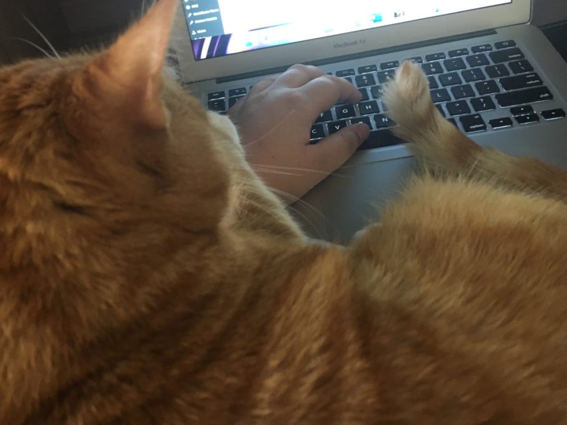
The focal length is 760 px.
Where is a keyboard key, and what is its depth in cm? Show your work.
Location: (523, 97)
Edge pixels: (497, 101), (550, 93)
Span in the image = sqrt((550 - 497)**2 + (101 - 93)**2) = 54 px
Real span ~ 4.2 cm
Distance from the camera = focal length * real span / span in the image = 760 * 4.2 / 54 = 59.1 cm
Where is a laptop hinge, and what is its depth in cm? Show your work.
Location: (358, 54)
Edge pixels: (215, 79), (494, 31)
Span in the image = sqrt((494 - 215)**2 + (79 - 31)**2) = 283 px
Real span ~ 24.9 cm
Distance from the camera = focal length * real span / span in the image = 760 * 24.9 / 283 = 66.9 cm
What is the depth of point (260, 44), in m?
0.659
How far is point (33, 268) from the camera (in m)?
0.386
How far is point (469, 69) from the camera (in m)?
0.627
